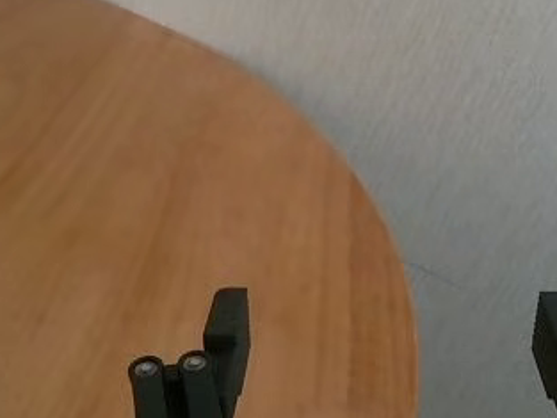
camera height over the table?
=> 9.9 in
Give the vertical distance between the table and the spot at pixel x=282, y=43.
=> 1.1 in
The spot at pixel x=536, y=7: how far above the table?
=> 5.3 in
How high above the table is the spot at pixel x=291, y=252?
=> 0.0 in
